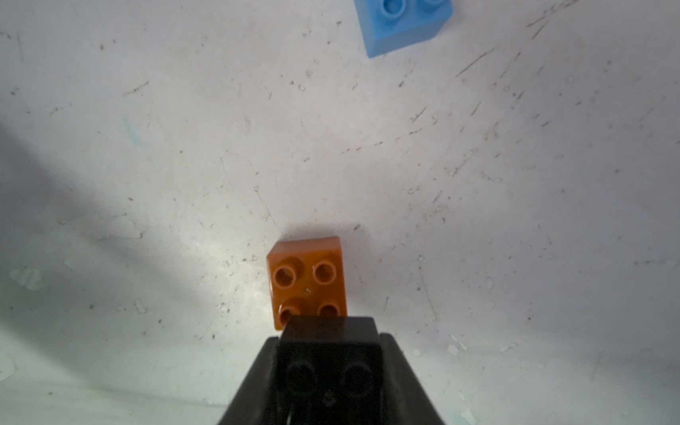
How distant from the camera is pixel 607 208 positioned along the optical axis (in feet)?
0.464

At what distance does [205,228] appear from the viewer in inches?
5.10

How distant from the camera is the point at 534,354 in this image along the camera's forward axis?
0.150 m

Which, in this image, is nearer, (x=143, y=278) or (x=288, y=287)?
(x=288, y=287)

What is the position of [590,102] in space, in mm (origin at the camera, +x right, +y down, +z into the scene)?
(120, -49, 133)

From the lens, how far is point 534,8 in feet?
0.413

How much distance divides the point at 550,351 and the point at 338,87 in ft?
0.546

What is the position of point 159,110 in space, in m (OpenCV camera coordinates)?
(-0.086, -0.045, 0.121)

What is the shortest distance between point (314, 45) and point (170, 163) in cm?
8.6

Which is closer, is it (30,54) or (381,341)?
(381,341)

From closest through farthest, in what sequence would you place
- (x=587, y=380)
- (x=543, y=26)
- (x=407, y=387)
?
(x=407, y=387)
(x=543, y=26)
(x=587, y=380)

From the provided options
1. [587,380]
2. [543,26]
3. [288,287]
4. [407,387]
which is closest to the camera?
[407,387]

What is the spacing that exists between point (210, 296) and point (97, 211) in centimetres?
6.7

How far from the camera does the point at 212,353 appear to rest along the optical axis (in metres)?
0.139

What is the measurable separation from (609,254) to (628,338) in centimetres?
4.4

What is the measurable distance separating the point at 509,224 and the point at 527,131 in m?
0.043

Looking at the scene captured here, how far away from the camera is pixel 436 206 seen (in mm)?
136

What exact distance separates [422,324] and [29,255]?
20.0cm

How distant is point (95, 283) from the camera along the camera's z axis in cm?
13.0

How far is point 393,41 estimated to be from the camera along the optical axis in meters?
0.112

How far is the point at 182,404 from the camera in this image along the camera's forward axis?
14.2cm

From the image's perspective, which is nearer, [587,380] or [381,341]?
[381,341]

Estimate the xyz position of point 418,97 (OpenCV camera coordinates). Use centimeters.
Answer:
(3.7, -5.1, 12.8)
